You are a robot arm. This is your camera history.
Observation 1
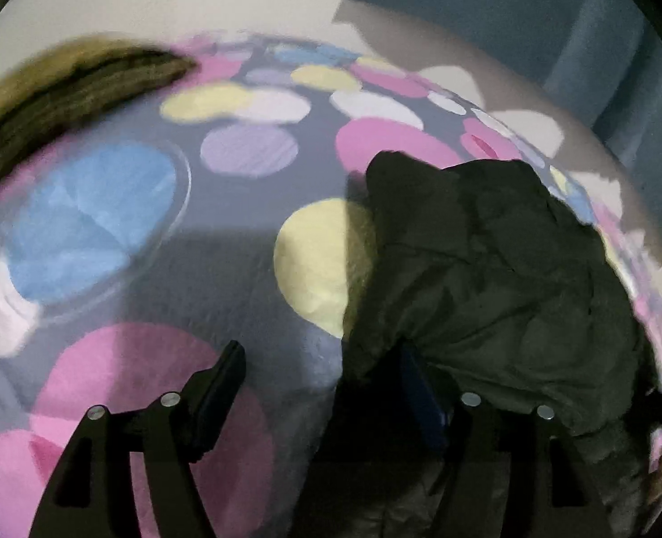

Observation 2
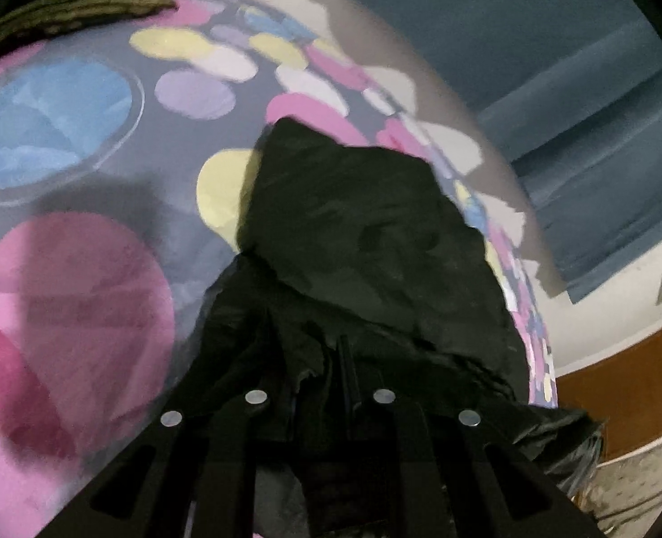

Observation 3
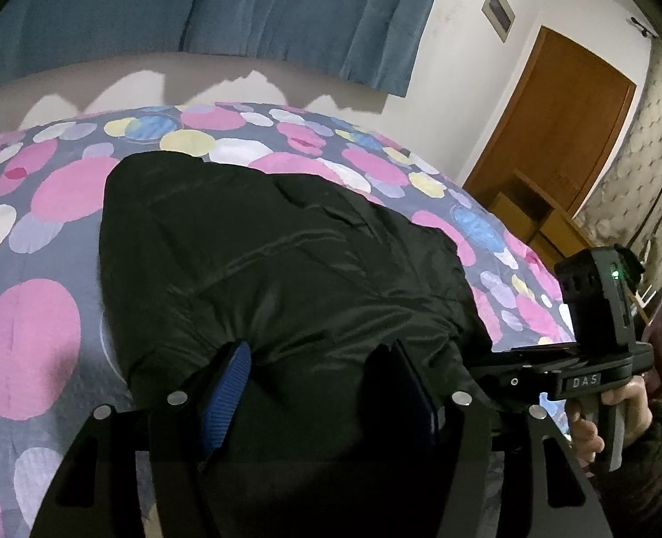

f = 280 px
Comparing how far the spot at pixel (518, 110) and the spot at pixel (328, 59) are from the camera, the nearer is the spot at pixel (328, 59).
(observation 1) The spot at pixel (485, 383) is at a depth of 5 inches.
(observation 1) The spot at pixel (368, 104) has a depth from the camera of 12 inches.
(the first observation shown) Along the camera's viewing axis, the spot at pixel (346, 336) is 5 inches out.
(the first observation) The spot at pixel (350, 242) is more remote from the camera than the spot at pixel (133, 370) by 3 inches.
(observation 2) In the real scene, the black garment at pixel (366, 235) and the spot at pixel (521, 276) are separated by 32 inches, point to point.
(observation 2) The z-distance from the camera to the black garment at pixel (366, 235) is 8 inches.
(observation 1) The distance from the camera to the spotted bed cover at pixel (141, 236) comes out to 5 inches.
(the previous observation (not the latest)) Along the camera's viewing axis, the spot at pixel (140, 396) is 3 inches out.
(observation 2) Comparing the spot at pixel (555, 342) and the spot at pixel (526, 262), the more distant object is the spot at pixel (555, 342).
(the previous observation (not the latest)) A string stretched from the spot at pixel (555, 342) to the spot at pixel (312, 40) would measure 79 inches.
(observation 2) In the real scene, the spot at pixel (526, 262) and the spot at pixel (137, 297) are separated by 49 inches, point to point.
